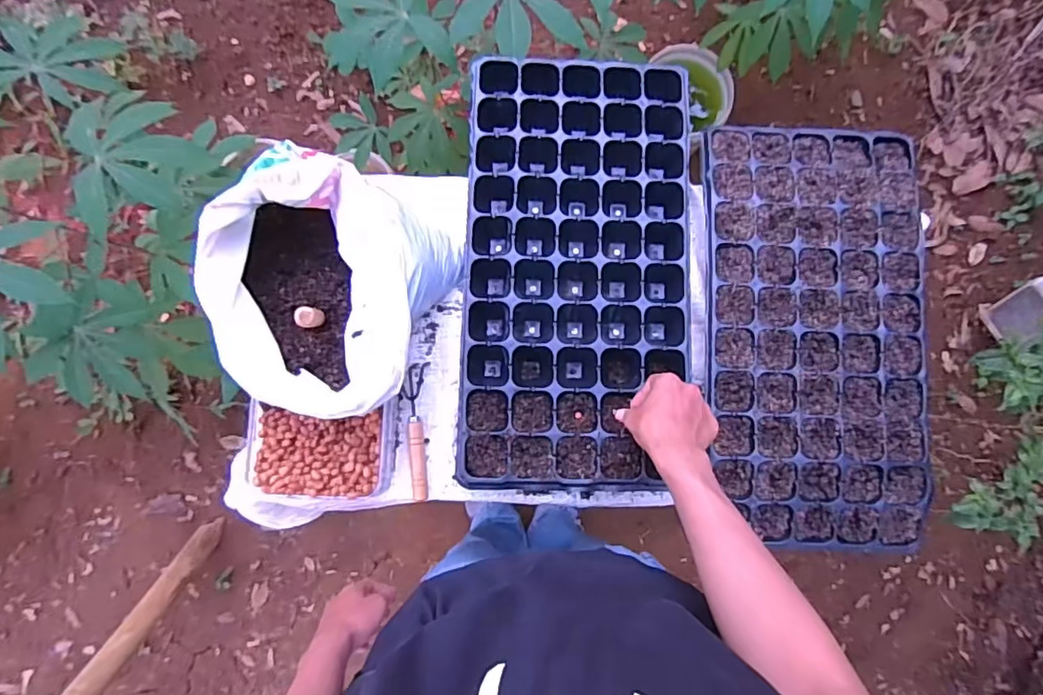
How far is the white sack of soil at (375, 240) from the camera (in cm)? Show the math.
Opposite edges: (325, 152), (325, 419)
Real size ≈ 27.8 cm
Apparent size = 419 − 152 = 267 px
Focal length ≈ 580 px
Distance from the camera = focal length × real size ÷ apparent size = 580 × 27.8 ÷ 267 = 60.4 cm
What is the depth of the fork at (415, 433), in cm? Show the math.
Opposite edges: (414, 364), (417, 502)
Real size ≈ 16.5 cm
Apparent size = √((417 − 414)² + (502 − 364)²) = 138 px
Distance from the camera = focal length × real size ÷ apparent size = 580 × 16.5 ÷ 138 = 69.3 cm
